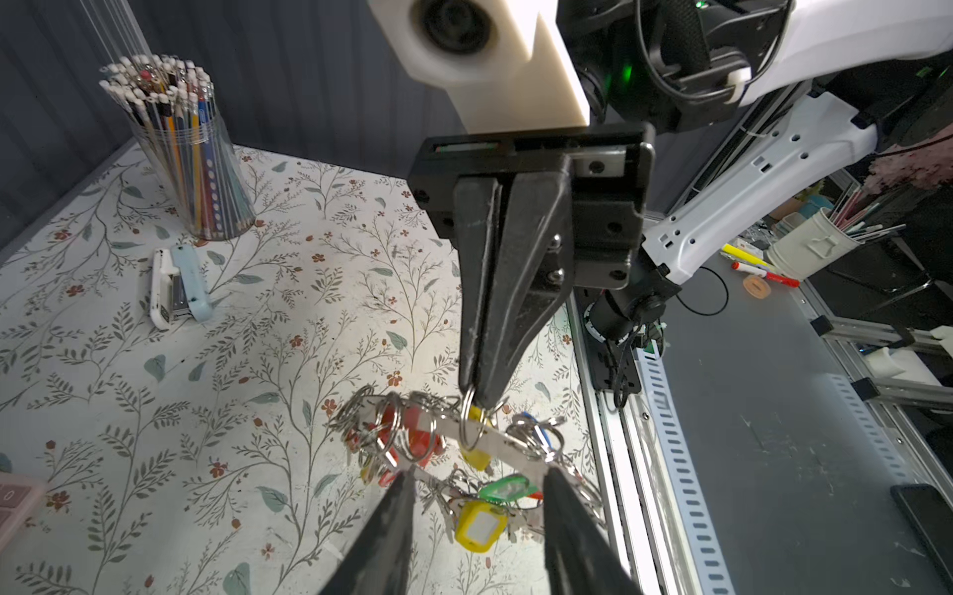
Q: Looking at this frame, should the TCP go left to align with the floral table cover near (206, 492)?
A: yep
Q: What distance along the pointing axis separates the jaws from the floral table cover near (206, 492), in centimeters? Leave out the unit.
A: 14.2
